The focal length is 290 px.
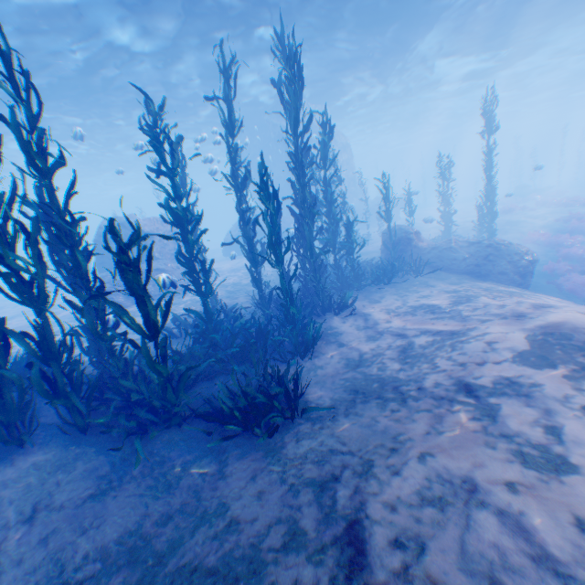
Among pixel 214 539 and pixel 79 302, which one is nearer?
pixel 214 539

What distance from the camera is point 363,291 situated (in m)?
11.4

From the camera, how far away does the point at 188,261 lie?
692 centimetres

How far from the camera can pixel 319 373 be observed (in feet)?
20.4

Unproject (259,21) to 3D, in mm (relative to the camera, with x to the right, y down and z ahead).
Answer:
(-1688, -13710, 14797)

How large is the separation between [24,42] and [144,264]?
1113 cm

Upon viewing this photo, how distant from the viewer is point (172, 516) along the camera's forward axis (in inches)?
143

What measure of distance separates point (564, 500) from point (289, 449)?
2921 millimetres

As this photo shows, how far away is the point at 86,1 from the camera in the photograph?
11742 mm

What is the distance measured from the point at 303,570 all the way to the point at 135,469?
3264 millimetres

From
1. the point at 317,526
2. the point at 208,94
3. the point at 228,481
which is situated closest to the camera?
the point at 317,526

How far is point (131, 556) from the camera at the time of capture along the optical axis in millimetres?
3256

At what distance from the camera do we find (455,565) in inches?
81.7

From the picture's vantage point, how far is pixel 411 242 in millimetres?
14141

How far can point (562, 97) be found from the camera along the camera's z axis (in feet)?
146

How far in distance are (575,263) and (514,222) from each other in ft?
25.9

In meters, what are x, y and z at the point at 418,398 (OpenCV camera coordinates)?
(1.82, 1.54, 4.24)

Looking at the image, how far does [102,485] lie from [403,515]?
4123 millimetres

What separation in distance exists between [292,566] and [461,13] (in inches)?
1015

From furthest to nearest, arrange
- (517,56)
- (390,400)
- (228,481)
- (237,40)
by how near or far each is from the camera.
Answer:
(517,56) → (237,40) → (390,400) → (228,481)

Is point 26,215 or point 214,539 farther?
point 26,215

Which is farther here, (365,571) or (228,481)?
(228,481)

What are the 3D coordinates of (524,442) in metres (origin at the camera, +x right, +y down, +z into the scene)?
(2.33, 1.51, 2.94)
